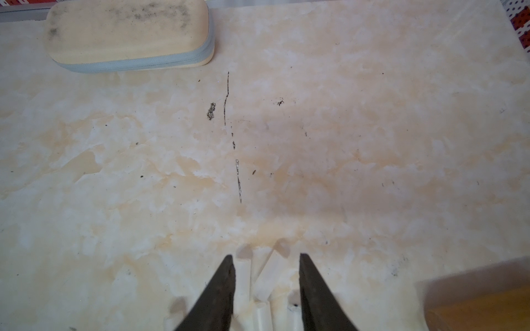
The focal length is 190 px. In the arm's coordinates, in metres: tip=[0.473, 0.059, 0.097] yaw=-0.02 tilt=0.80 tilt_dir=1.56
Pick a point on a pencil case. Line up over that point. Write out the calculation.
Pencil case: at (129, 31)
Spot straight below the gripper: (267, 252)
Gap right in the image ≈ -0.145 m
Gap up in the image ≈ 0.196 m
Image right, in the arm's axes = (cos(yaw), sin(yaw)) = (cos(-0.02), sin(-0.02)) = (1.000, -0.020)
Image up, in the arm's axes = (-sin(yaw), cos(yaw)) = (0.020, 1.000)
Move = gap right × image right + gap up × image up = -0.145 × (1.000, -0.020) + 0.196 × (0.020, 1.000) = (-0.141, 0.199) m
Goal = tip + move = (0.473, 0.059) + (-0.141, 0.199) = (0.332, 0.258) m
Length of the move = √((-0.141)² + 0.199²) = 0.244 m
Already lined up (within 0.02 m)? 0.244 ≥ 0.02, so no
